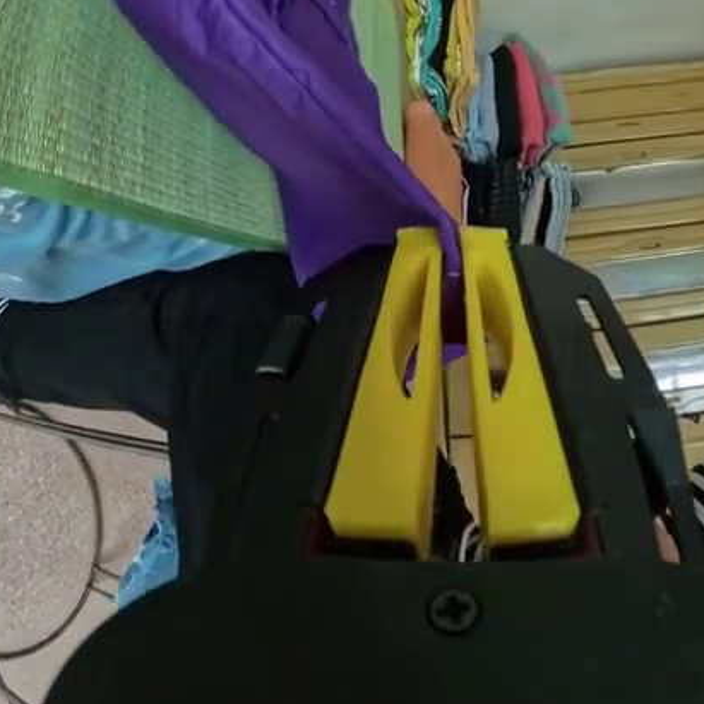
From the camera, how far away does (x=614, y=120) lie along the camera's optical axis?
168.6cm

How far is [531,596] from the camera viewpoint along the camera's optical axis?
53 mm

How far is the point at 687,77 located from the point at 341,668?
243.5 centimetres

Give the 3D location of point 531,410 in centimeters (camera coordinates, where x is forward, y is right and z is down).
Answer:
(7.9, 3.0, 1.1)

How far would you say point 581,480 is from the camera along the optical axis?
0.068 m

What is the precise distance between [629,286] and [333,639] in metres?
2.009

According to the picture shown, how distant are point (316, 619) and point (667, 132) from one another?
2.242m

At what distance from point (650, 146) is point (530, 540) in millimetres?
2162

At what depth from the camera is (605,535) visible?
61 millimetres

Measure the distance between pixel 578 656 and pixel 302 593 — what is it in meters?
0.033

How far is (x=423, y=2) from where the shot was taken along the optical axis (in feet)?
3.575

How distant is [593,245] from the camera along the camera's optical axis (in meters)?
1.737

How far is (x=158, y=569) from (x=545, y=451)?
0.357m

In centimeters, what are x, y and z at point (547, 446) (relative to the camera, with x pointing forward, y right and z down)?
(7.4, 3.0, 1.6)

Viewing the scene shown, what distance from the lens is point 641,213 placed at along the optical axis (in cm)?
167.1

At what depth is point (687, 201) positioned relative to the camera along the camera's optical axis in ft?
5.263

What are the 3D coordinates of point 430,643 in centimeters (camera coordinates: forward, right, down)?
(5.2, 0.8, 3.4)

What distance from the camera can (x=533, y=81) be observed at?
1404mm
